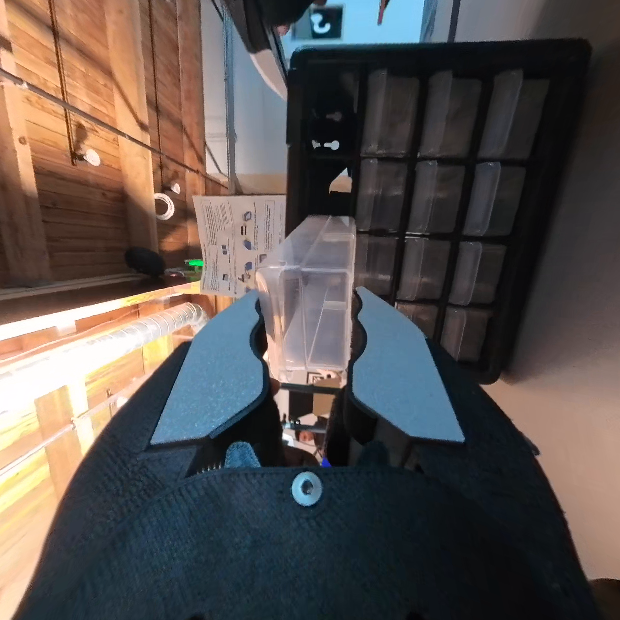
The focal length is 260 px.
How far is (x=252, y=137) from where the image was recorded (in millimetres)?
4503

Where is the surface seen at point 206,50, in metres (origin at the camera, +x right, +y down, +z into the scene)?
(-1.650, -4.131, 4.147)

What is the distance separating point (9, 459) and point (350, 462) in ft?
11.163

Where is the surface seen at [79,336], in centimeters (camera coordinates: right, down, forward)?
(-221.7, 25.3, 249.9)

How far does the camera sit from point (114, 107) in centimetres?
283.9

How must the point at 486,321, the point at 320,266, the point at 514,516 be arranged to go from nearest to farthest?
1. the point at 514,516
2. the point at 320,266
3. the point at 486,321

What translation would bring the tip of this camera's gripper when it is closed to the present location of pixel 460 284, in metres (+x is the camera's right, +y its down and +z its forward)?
(0.134, -0.013, 0.087)

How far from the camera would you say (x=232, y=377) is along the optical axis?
7.8 cm

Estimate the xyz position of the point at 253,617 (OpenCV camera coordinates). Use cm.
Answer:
(-0.8, 4.3, 3.6)

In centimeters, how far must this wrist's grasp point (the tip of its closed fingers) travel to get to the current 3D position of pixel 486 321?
19.4

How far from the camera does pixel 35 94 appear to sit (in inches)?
83.76

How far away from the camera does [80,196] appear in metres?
2.553

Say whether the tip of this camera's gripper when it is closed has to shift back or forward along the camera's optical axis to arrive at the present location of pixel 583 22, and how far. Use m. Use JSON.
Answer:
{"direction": "forward", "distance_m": 0.048}

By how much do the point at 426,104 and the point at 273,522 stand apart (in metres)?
0.271

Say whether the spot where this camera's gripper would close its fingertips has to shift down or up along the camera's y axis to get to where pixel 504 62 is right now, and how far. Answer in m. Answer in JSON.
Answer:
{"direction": "up", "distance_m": 0.166}

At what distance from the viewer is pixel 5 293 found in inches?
71.85

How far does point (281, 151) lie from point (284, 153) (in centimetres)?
6.4

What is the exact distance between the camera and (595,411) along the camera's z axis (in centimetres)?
15.9

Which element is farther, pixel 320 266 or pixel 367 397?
pixel 320 266

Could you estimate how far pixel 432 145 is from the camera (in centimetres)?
20.6

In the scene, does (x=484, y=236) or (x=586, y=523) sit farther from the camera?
(x=484, y=236)

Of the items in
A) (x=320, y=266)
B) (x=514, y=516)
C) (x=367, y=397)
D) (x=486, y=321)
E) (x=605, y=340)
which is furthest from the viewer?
(x=486, y=321)

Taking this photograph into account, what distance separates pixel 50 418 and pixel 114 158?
8.898 ft

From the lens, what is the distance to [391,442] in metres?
0.064

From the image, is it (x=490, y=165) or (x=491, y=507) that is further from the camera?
(x=490, y=165)

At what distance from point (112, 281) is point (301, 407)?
2145mm

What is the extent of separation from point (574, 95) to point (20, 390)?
2373mm
